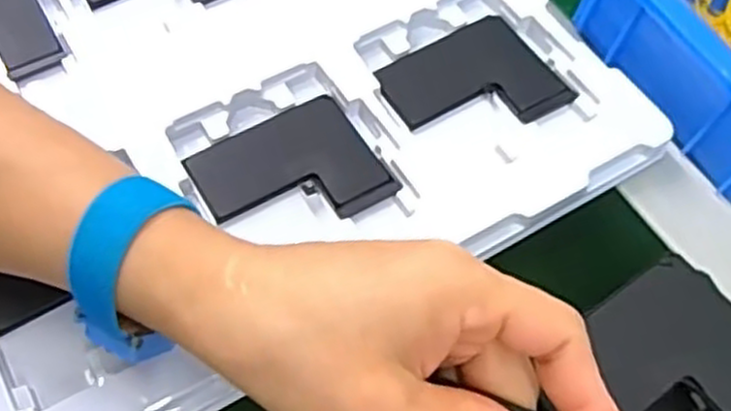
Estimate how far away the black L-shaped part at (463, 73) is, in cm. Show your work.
Edges: (403, 121), (537, 55)
Real span ≈ 7.2 cm
Span in pixels = √((537 − 403)² + (121 − 55)²) = 149 px
Focal length ≈ 760 px
Distance from the camera = focal length × real span / span in pixels = 760 × 7.2 / 149 = 36.7 cm
